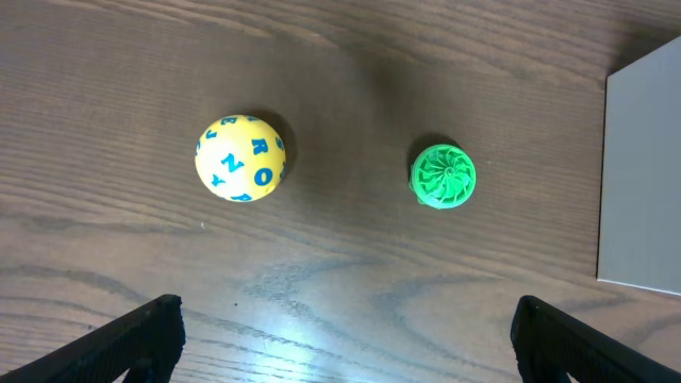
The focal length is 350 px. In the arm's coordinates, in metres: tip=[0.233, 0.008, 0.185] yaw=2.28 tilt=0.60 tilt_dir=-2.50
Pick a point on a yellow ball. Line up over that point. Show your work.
Yellow ball: pixel (239, 147)
Where the gripper would land: (331, 265)
Offset right in the picture ≈ -0.063 m
Offset up in the picture ≈ 0.083 m
Picture right, in the arm's axes = (cos(yaw), sin(yaw)) = (cos(2.28), sin(2.28)) = (-0.651, 0.759)
Picture up, in the arm's axes = (-sin(yaw), cos(yaw)) = (-0.759, -0.651)
Move = offset right × picture right + offset up × picture up = -0.063 × (-0.651, 0.759) + 0.083 × (-0.759, -0.651) = (-0.022, -0.102) m
New position = tip + move = (0.233, 0.008) + (-0.022, -0.102) = (0.211, -0.094) m
Length of the move = √((-0.022)² + (-0.102)²) = 0.104 m
Lined up before moving (within 0.02 m)? 0.104 ≥ 0.02, so no
